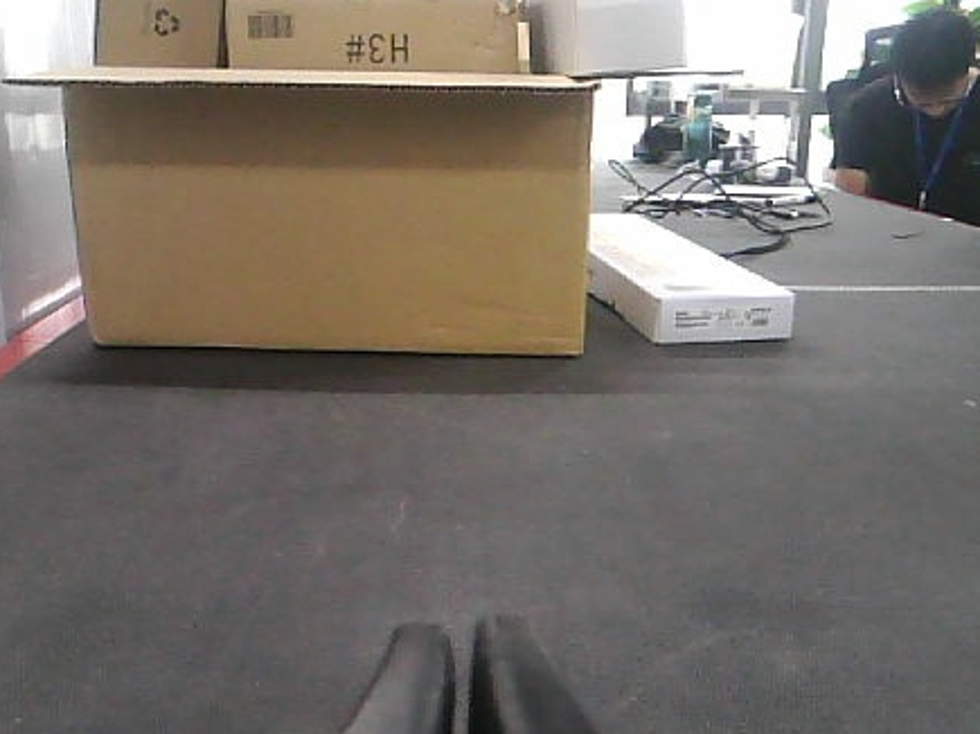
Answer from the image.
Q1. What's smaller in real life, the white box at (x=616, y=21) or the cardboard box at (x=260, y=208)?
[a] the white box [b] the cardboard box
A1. a

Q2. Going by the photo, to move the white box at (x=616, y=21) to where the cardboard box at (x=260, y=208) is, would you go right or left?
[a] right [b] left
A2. b

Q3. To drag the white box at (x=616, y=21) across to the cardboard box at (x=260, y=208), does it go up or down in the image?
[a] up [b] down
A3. b

